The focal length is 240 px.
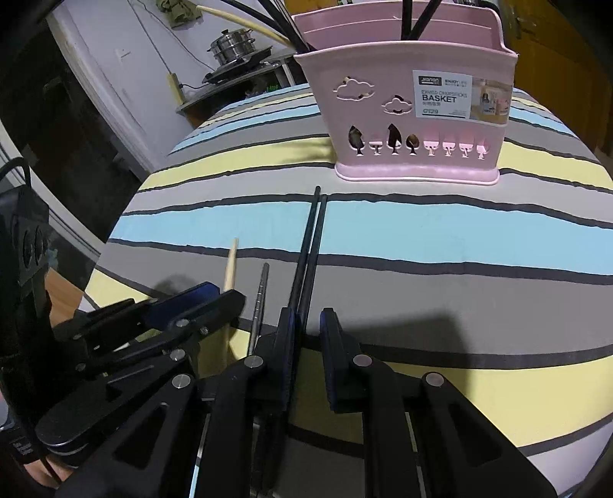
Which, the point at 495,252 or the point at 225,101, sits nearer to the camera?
the point at 495,252

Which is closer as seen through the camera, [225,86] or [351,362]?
[351,362]

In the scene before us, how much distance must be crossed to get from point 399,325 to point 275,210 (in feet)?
0.409

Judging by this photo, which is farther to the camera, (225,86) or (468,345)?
(225,86)

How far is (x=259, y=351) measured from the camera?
0.281ft

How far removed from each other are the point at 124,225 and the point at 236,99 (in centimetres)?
123.4

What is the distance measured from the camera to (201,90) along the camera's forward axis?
108.6cm

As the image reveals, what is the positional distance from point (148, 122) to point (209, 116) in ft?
1.441

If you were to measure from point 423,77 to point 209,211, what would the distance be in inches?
8.36

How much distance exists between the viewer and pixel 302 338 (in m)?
0.123

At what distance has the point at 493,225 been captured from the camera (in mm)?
115

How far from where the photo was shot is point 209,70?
46.61 inches

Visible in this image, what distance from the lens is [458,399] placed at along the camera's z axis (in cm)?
5.3

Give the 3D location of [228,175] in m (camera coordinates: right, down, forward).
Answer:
(-0.087, -0.092, 0.245)

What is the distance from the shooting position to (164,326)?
127mm

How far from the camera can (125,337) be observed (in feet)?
0.363

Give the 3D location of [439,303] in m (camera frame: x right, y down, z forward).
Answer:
(0.070, 0.024, 0.107)

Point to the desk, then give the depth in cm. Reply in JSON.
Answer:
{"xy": [422, 291], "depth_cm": 11.4}
